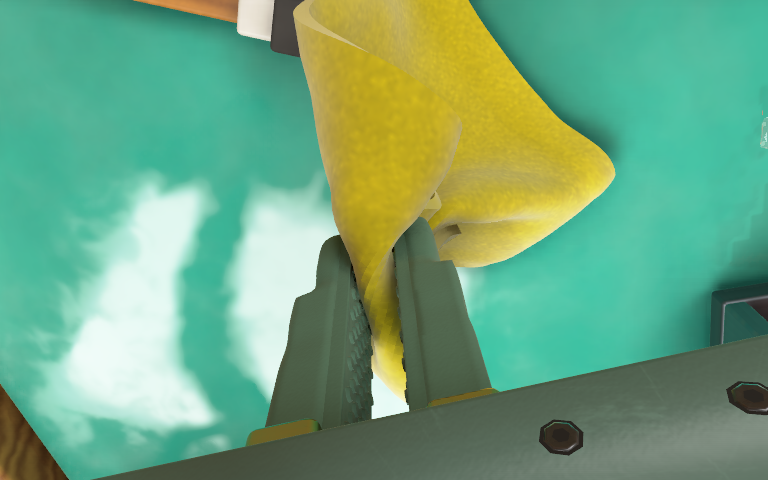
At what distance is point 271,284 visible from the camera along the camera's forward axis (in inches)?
10.47

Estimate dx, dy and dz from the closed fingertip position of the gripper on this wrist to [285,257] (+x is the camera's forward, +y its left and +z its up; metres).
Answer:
(0.106, 0.050, -0.005)

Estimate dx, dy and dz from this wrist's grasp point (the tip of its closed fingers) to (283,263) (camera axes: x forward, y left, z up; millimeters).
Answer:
(107, 51, -8)

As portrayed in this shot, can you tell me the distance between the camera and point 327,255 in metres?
0.138

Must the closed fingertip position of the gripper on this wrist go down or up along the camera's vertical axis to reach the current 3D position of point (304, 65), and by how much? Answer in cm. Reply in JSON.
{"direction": "up", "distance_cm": 5.0}

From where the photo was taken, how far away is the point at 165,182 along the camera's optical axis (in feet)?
0.800

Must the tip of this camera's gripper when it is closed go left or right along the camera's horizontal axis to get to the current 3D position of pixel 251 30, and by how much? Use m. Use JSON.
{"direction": "left", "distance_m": 0.049}

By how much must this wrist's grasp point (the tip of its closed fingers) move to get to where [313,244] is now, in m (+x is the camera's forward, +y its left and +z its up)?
(0.102, 0.035, 0.002)

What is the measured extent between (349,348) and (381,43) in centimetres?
11.5

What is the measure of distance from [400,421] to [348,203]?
0.218 feet

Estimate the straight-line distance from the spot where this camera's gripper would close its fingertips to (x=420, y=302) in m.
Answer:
0.048

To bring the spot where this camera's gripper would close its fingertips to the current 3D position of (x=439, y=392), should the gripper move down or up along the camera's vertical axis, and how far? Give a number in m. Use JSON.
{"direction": "down", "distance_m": 0.021}

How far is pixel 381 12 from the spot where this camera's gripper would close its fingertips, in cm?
8.4

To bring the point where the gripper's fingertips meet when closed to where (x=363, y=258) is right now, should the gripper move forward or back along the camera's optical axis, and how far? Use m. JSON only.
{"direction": "back", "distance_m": 0.032}

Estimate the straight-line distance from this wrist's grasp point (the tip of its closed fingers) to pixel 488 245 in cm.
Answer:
8.7

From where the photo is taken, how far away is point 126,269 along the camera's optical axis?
267 mm

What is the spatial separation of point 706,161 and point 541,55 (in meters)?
0.091

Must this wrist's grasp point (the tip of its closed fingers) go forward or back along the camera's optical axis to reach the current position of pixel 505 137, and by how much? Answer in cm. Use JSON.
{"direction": "forward", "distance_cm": 5.8}

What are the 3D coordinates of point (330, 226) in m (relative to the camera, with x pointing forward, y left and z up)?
(0.249, 0.027, 0.007)

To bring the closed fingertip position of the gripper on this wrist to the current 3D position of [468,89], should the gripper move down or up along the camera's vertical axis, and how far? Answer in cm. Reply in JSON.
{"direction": "up", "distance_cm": 6.6}
